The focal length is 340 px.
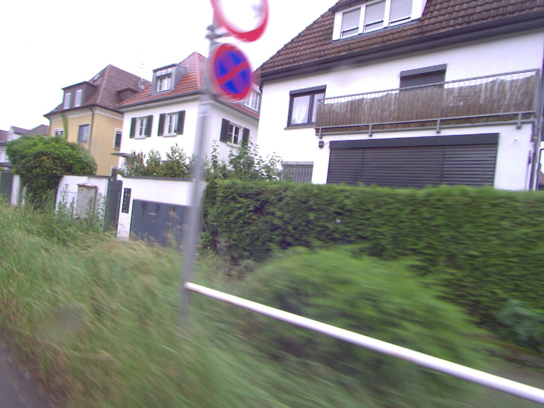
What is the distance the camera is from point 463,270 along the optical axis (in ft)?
14.8

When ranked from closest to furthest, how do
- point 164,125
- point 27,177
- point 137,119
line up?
point 27,177
point 164,125
point 137,119

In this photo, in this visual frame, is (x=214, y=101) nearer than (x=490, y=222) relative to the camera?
Yes

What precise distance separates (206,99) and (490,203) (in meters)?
4.03

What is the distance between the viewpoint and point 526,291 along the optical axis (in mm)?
4253

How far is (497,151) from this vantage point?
8.18 metres

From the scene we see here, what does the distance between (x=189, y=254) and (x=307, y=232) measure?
337 cm

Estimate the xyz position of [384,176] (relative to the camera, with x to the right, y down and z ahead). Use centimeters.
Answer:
(321, -75, 977)

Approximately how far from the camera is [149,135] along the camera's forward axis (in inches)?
825

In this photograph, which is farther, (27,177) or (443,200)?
(27,177)

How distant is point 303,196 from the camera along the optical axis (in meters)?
5.99

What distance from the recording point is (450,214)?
4661 millimetres

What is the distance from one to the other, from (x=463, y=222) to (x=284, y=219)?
9.46 feet

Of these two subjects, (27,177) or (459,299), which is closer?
(459,299)

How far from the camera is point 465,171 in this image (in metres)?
8.51

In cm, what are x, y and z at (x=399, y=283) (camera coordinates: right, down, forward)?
(184, 112, 494)

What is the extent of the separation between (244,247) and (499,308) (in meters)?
4.33

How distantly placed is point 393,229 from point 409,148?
5175mm

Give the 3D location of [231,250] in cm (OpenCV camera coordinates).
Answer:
(-88, 97, 721)

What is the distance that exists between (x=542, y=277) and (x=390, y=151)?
6.01 metres

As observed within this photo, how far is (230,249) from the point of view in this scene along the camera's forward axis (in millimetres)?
7260

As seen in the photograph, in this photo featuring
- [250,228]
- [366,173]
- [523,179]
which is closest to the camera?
[250,228]

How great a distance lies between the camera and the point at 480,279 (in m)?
4.46
